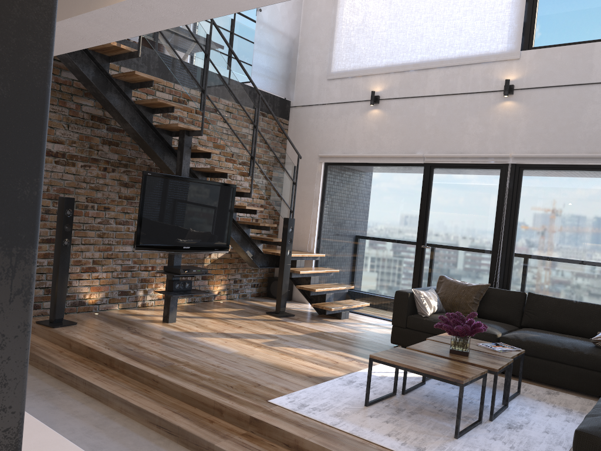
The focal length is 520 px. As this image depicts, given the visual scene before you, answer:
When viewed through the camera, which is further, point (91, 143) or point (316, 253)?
point (316, 253)

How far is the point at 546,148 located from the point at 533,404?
2926mm

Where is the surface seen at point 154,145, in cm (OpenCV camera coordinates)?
(-154, -92, 546)

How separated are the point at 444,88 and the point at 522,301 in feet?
8.92

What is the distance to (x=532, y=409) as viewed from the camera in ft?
12.3

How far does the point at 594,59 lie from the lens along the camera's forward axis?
5.35 metres

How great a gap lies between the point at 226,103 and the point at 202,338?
2.46 m

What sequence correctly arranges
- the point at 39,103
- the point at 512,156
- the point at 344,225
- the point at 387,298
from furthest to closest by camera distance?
1. the point at 344,225
2. the point at 387,298
3. the point at 512,156
4. the point at 39,103

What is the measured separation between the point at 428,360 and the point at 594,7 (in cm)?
435

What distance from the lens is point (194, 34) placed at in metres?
5.12

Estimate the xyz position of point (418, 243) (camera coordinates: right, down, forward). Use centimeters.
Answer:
(148, 13, 652)

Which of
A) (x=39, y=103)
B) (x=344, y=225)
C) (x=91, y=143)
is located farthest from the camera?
(x=344, y=225)

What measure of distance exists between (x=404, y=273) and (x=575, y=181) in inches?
87.5

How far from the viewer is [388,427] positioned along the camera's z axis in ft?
10.4

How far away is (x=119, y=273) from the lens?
5.81 meters

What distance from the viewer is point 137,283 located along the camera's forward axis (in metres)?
6.00

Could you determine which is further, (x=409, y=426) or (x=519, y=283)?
(x=519, y=283)

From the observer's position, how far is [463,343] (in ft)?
12.1

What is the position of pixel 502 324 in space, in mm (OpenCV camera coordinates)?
(1994, 899, 5148)

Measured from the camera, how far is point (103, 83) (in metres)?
4.95

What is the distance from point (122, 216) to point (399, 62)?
3938mm

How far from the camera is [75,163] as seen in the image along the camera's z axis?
5292 millimetres

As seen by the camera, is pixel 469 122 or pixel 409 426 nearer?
pixel 409 426
